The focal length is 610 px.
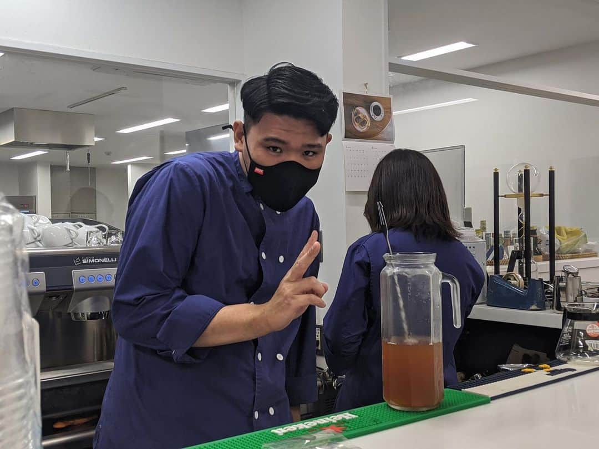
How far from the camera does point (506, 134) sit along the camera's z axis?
19.1ft

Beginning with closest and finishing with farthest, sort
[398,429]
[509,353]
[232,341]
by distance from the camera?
[398,429]
[232,341]
[509,353]

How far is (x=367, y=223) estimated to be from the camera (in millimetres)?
2822

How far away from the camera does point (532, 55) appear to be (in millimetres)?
5438

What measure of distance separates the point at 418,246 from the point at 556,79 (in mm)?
4398

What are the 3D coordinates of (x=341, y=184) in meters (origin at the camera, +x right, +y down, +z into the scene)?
(0.19, -0.18, 2.76)

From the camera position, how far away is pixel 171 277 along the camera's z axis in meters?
1.20

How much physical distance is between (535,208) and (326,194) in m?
3.32

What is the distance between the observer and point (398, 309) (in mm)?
1048

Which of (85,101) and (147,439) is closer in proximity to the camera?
(147,439)

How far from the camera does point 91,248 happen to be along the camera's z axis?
210 cm

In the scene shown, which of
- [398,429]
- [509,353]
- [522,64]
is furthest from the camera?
[522,64]

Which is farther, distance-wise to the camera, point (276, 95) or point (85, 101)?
point (85, 101)

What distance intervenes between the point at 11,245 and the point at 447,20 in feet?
14.6

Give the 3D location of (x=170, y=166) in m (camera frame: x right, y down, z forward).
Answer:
(-0.27, -0.12, 1.26)

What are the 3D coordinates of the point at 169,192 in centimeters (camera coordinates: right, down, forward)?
(-26, -6, 122)

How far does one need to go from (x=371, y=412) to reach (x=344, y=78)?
76.8 inches

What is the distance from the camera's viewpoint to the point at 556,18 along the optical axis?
4.60m

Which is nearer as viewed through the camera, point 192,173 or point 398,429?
point 398,429

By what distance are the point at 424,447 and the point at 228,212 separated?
63 centimetres

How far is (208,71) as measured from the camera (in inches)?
120

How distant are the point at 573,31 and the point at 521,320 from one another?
3.46 meters

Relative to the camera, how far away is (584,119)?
209 inches
